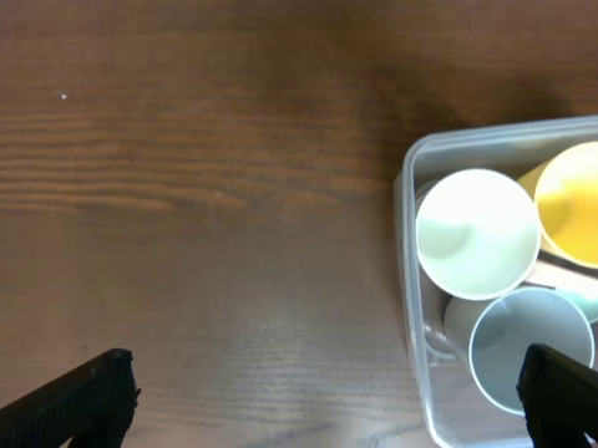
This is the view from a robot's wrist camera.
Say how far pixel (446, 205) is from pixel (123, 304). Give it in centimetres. 26.2
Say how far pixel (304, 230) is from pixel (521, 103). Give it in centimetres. 20.5
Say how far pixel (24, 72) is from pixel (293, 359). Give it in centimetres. 32.0
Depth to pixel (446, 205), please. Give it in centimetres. 23.9
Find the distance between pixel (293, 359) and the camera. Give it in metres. 0.331
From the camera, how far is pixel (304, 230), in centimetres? 32.9
